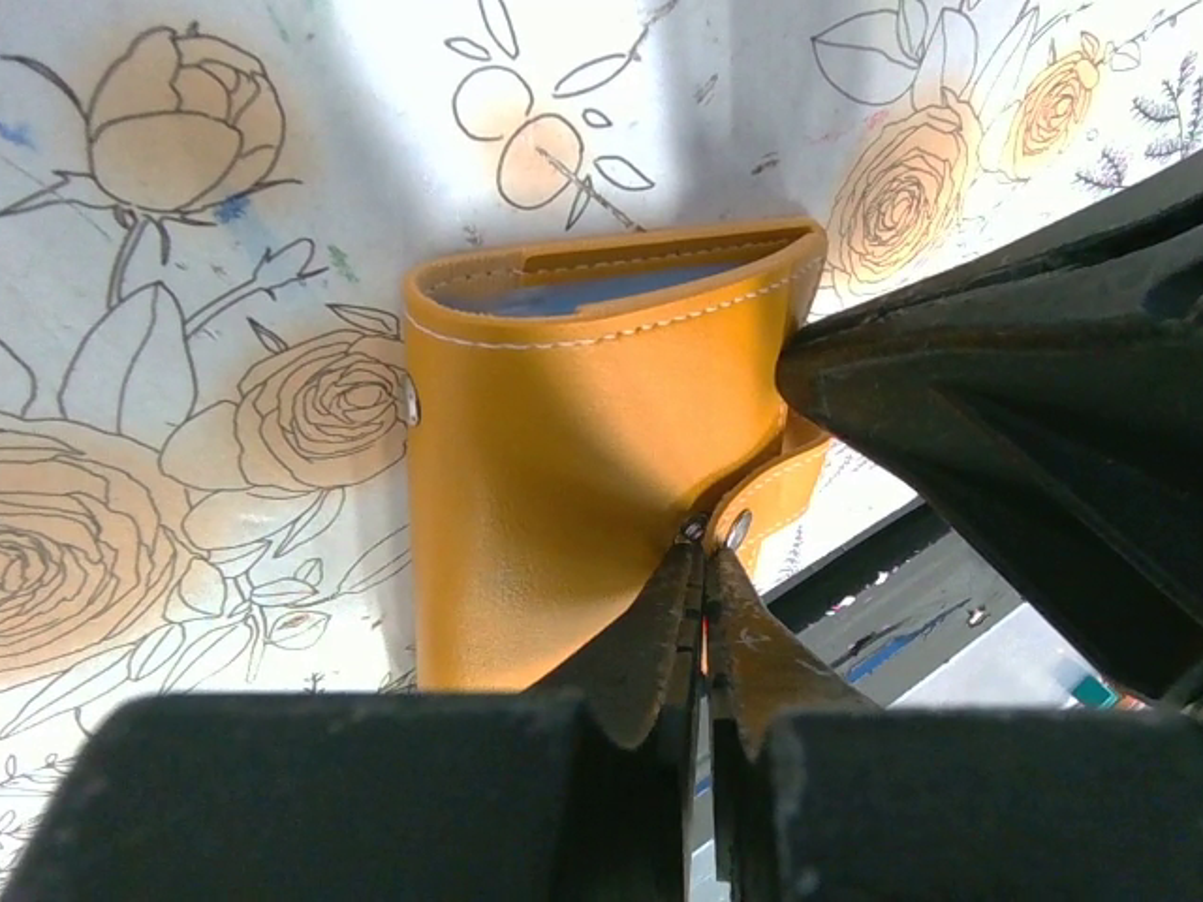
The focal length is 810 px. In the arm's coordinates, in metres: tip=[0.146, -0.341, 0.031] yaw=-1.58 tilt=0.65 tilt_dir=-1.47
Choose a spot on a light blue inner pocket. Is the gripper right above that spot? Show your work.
Light blue inner pocket: at (561, 299)
Where the gripper would land: (640, 496)
Gap right in the picture ≈ -0.014 m
Gap up in the picture ≈ 0.057 m
Picture right, in the arm's axes = (cos(yaw), sin(yaw)) = (cos(-1.58), sin(-1.58)) = (-0.009, -1.000)
Picture up, in the arm's axes = (-sin(yaw), cos(yaw)) = (1.000, -0.009)
Move = gap right × picture right + gap up × picture up = -0.014 × (-0.009, -1.000) + 0.057 × (1.000, -0.009) = (0.057, 0.013) m
Target = tip + move = (0.146, -0.341) + (0.057, 0.013) = (0.203, -0.328) m
Distance to move = √(0.057² + 0.013²) = 0.058 m
Lined up (within 0.02 m)? 0.058 ≥ 0.02, so no
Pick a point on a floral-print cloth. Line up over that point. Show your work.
Floral-print cloth: at (196, 164)
Where the gripper would land: (640, 496)
Gap right in the picture ≈ -0.048 m
Gap up in the picture ≈ 0.083 m
Picture right, in the arm's axes = (cos(yaw), sin(yaw)) = (cos(-1.58), sin(-1.58)) = (-0.009, -1.000)
Picture up, in the arm's axes = (-sin(yaw), cos(yaw)) = (1.000, -0.009)
Move = gap right × picture right + gap up × picture up = -0.048 × (-0.009, -1.000) + 0.083 × (1.000, -0.009) = (0.083, 0.047) m
Target = tip + move = (0.146, -0.341) + (0.083, 0.047) = (0.229, -0.294) m
Distance to move = √(0.083² + 0.047²) = 0.095 m
Lined up before the move (within 0.02 m)? 0.095 ≥ 0.02, so no
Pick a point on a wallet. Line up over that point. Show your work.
Wallet: at (606, 423)
Where the gripper would land: (640, 496)
Gap right in the picture ≈ -0.014 m
Gap up in the picture ≈ 0.042 m
Picture right, in the arm's axes = (cos(yaw), sin(yaw)) = (cos(-1.58), sin(-1.58)) = (-0.009, -1.000)
Picture up, in the arm's axes = (-sin(yaw), cos(yaw)) = (1.000, -0.009)
Move = gap right × picture right + gap up × picture up = -0.014 × (-0.009, -1.000) + 0.042 × (1.000, -0.009) = (0.042, 0.014) m
Target = tip + move = (0.146, -0.341) + (0.042, 0.014) = (0.188, -0.327) m
Distance to move = √(0.042² + 0.014²) = 0.044 m
Lined up before the move (within 0.02 m)? 0.044 ≥ 0.02, so no
